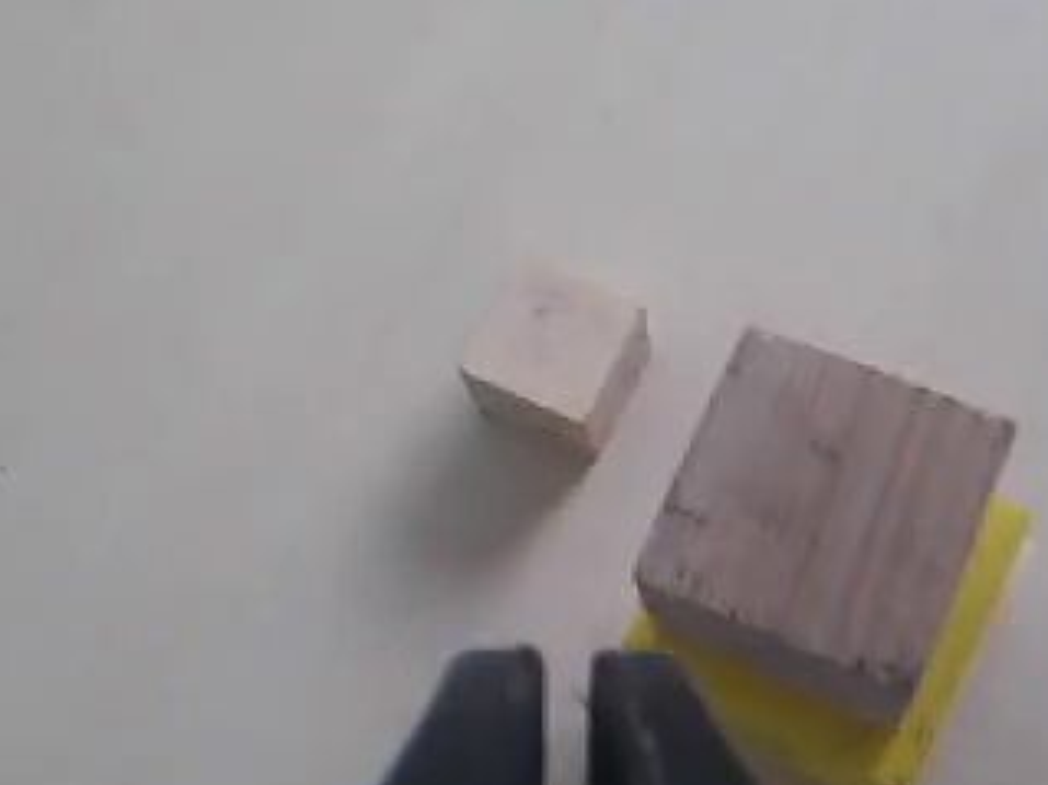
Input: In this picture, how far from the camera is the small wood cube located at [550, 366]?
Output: about 44.5 cm
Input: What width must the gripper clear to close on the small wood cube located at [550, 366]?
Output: about 4.6 cm
